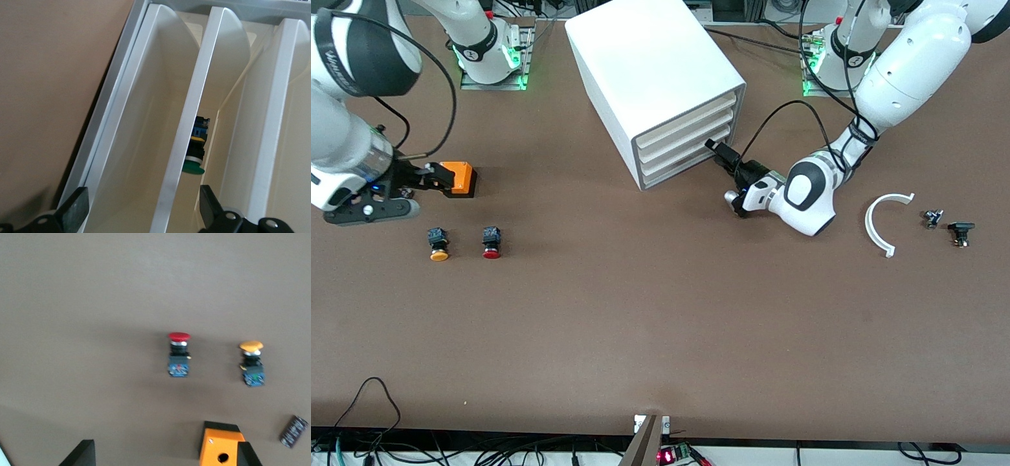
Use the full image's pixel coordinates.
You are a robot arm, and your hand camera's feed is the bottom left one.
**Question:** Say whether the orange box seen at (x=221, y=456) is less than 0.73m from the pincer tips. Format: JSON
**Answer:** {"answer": true}

